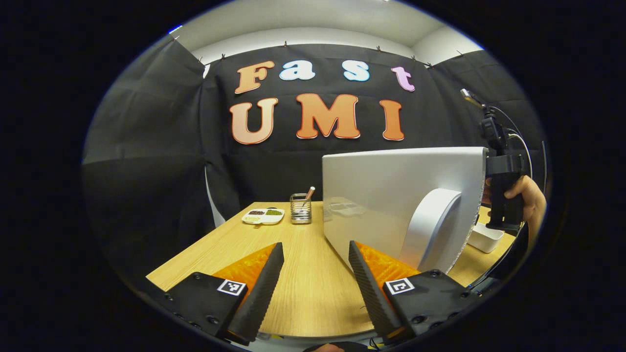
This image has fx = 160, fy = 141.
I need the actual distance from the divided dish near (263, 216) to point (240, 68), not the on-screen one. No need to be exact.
44 inches
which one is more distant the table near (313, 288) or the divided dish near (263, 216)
the divided dish
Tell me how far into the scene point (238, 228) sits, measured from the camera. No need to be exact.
20 inches
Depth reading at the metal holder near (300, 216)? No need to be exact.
23 inches
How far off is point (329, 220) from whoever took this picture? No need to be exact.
15 inches
